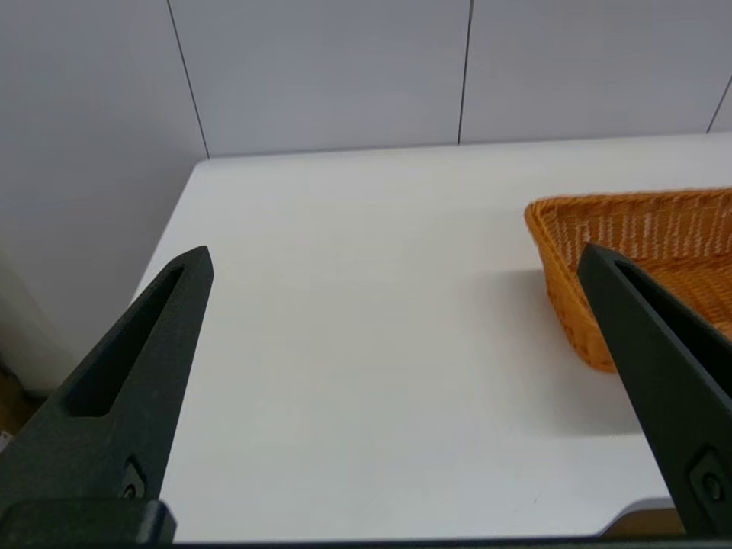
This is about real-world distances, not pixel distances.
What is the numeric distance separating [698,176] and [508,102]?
0.292 meters

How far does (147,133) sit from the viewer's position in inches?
30.26

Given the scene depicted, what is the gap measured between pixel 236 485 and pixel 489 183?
516 millimetres

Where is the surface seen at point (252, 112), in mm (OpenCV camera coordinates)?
(-172, -247, 751)

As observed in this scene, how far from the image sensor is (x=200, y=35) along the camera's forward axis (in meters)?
0.680

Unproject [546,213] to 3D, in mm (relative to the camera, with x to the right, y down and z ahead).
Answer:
(180, -61, 492)

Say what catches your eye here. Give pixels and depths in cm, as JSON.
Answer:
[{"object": "counter", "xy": [343, 321], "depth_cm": 49.7}]

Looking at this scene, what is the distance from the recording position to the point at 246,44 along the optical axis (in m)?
0.689

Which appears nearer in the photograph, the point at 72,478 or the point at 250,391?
the point at 72,478

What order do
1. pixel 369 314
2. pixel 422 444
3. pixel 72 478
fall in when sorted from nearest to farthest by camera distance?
pixel 72 478 → pixel 422 444 → pixel 369 314

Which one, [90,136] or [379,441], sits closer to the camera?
[379,441]

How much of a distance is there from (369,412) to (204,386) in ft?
0.492

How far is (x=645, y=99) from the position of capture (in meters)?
0.765

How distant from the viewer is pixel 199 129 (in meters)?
0.767

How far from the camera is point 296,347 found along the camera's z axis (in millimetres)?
471

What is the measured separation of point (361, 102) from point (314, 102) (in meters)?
0.071

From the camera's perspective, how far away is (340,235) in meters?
0.610

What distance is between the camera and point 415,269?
556mm
